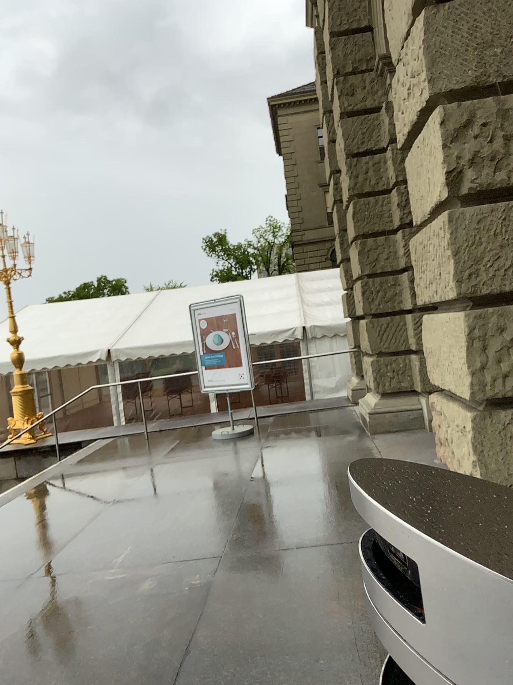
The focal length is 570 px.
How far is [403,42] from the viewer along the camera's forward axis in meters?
3.28

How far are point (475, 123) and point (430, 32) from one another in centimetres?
52

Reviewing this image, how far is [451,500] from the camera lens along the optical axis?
732 millimetres

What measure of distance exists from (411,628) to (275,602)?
274cm

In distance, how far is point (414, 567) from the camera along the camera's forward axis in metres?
0.73

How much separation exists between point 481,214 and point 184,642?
2549 mm

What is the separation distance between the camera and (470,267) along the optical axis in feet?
9.28

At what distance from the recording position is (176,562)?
3.85 m

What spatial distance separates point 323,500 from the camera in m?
4.65

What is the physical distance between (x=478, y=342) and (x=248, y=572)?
6.43ft

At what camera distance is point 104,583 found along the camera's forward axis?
3.66 metres

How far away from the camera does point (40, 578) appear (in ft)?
13.0

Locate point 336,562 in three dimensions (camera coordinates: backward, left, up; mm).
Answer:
(-3502, -485, -1354)

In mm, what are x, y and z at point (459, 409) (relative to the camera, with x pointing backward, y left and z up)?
(-2883, -1019, -347)

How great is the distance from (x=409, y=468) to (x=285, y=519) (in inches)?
145

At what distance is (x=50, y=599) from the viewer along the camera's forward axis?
140 inches

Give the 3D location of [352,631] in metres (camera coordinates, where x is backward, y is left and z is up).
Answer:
(-2.70, -0.45, -1.37)
